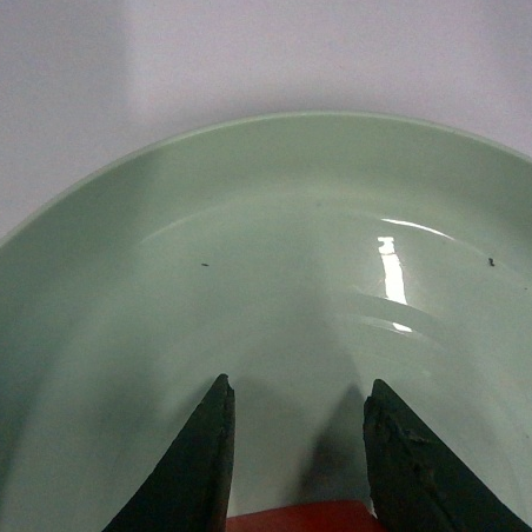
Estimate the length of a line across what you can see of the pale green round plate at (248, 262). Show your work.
Actual span: about 8.4 cm
Edges: (248, 120), (248, 511)
Span in pixels = 511 - 120 = 391 px
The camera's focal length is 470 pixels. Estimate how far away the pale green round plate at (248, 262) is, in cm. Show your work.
Depth = focal length * actual span / span in pixels = 470 * 8.4 / 391 = 10.1 cm
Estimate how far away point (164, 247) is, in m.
0.107
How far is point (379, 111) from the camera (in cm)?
11.8
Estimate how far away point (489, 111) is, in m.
0.121
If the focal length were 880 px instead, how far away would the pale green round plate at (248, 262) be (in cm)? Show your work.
Depth = focal length * actual span / span in pixels = 880 * 8.4 / 391 = 18.9 cm
